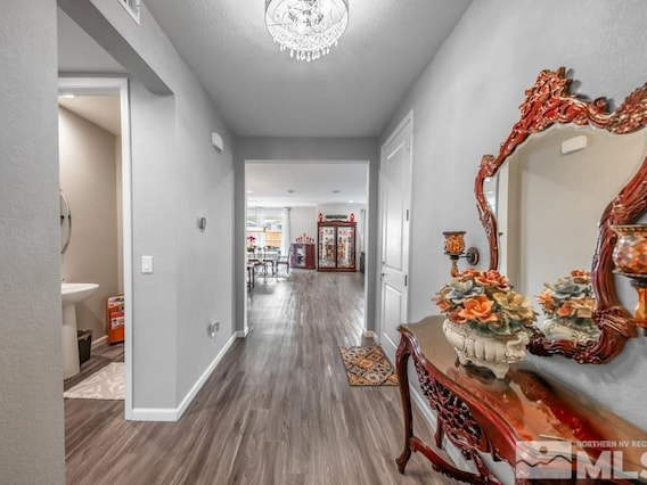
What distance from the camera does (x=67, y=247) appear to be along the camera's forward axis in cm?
273

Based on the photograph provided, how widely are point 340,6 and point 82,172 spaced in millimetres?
3191

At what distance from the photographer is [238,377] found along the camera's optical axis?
8.34 ft

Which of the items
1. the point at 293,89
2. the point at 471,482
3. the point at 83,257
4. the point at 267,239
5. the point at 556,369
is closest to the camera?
the point at 556,369

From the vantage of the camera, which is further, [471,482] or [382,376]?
[382,376]

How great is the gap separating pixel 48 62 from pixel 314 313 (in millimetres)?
4374

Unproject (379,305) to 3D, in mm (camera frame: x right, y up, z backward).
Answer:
(669, -768, -3373)

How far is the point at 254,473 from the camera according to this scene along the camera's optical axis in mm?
1534

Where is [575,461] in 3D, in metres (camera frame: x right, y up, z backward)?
(0.57, -0.50, -0.66)

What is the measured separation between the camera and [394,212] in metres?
2.89

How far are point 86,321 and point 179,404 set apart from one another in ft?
6.29

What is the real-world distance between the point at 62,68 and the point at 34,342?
6.68 feet

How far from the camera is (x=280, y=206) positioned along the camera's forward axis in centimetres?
1109

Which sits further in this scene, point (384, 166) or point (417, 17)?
point (384, 166)

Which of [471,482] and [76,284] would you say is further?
[76,284]

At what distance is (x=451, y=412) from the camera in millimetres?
978

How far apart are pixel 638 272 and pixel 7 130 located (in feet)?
5.49

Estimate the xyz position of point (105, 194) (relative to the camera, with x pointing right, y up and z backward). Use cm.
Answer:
(-268, 59, -321)

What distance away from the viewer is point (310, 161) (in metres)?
3.66

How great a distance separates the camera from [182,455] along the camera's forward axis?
1.62m

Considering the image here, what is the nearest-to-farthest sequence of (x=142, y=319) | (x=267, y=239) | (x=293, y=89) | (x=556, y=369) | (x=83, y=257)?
(x=556, y=369) → (x=142, y=319) → (x=293, y=89) → (x=83, y=257) → (x=267, y=239)

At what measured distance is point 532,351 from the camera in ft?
3.60

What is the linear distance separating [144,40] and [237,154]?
202 cm
